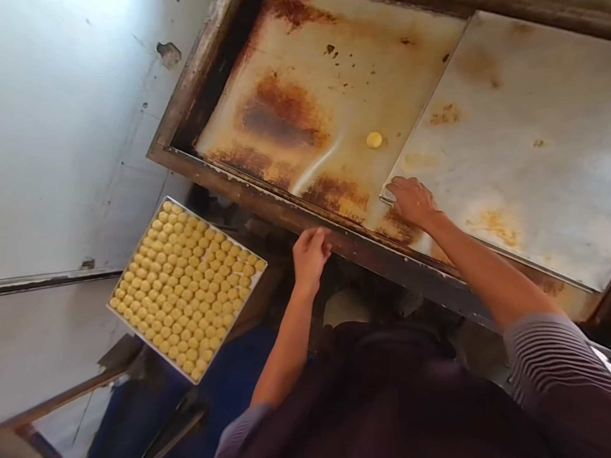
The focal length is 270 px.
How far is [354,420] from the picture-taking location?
30.2 centimetres

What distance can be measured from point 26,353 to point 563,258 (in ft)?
6.336

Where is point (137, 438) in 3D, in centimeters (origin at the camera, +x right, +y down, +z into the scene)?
(-114.4, 142.4, 181.5)

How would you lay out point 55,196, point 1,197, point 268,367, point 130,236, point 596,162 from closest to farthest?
point 268,367, point 596,162, point 1,197, point 55,196, point 130,236

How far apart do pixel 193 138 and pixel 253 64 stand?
0.973ft

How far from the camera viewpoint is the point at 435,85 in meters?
0.686

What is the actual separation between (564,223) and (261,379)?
0.711m

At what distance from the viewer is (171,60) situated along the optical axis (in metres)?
1.114

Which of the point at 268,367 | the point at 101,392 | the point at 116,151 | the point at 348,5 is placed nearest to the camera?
the point at 268,367

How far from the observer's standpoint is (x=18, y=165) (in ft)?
2.719

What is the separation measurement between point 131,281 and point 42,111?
2.060 ft

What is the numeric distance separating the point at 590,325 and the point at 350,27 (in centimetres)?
93.2

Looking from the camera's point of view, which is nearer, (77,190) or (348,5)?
(348,5)

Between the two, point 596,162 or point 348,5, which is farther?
point 348,5

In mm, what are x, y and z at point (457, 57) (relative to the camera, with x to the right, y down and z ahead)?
(369, -415, 647)

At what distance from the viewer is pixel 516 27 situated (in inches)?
24.51

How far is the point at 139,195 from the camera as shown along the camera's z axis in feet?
4.166

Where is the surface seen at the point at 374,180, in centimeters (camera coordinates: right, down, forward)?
(18.7, -13.1, 72.1)

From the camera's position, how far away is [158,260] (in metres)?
1.030

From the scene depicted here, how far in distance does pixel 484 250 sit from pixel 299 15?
0.817 metres

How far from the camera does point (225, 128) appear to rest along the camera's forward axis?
831 mm

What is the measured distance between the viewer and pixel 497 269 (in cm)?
41.0

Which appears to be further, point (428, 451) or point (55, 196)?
point (55, 196)
